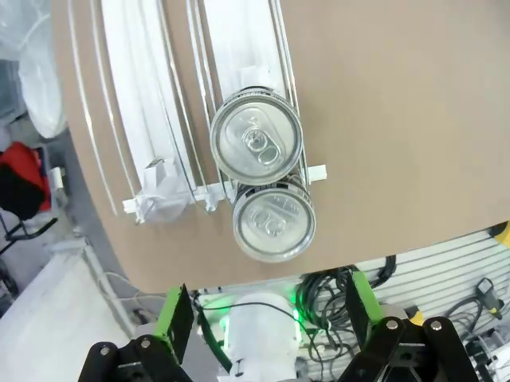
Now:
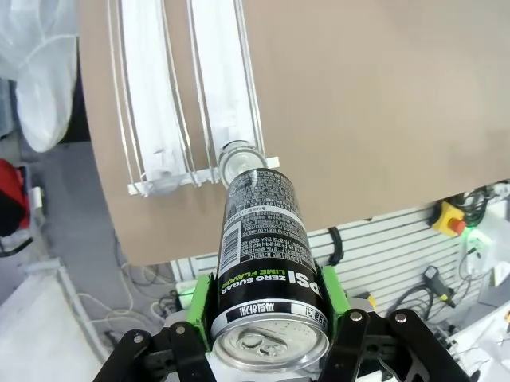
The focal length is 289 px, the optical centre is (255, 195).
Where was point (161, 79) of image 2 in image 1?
[152, 59]
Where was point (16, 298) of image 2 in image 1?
[40, 280]
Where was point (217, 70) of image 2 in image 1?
[233, 40]
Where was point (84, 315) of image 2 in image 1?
[112, 293]
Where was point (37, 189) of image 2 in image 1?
[57, 169]
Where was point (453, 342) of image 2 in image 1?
[494, 358]
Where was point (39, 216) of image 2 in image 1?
[61, 196]
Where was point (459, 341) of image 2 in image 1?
[499, 358]
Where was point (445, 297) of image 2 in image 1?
[494, 310]
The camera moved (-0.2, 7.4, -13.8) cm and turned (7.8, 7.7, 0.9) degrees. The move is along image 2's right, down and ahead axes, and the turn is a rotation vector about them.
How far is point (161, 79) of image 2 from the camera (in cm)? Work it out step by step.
In image 1: (152, 59)
Lens distortion: too large to triangulate
Depth by eye: about 40.6 cm
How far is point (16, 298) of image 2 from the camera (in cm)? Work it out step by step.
In image 1: (40, 280)
Lens distortion: too large to triangulate
Depth by eye: about 112.6 cm
